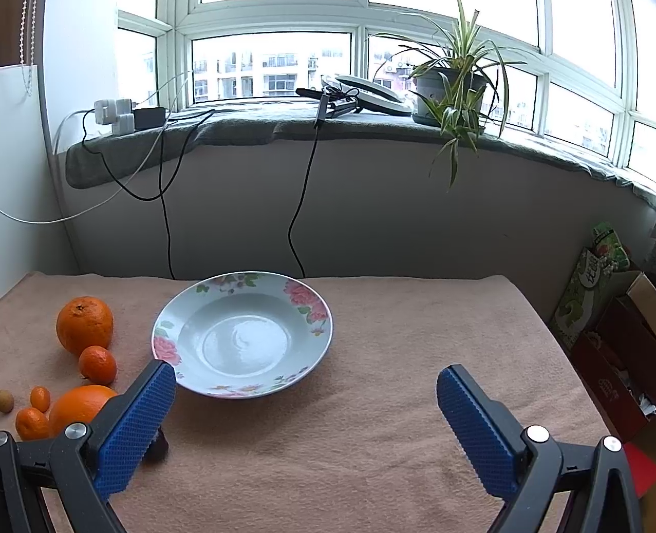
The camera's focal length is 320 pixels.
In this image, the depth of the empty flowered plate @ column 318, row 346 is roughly 27.7 cm.
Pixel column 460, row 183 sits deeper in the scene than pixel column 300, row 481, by 31.6 cm.
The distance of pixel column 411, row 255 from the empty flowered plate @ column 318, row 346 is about 34.3 cm.
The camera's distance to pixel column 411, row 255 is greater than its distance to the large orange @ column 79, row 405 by 40.6 cm.
